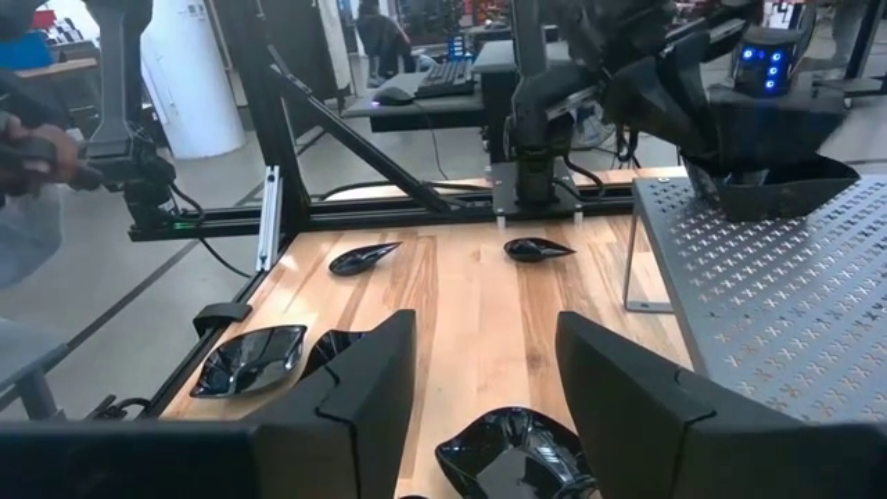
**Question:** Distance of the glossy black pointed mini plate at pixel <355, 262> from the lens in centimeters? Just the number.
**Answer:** 59.4

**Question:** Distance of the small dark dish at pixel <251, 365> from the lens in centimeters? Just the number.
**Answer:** 41.6

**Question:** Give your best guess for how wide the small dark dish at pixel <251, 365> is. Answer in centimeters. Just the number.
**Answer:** 9.0

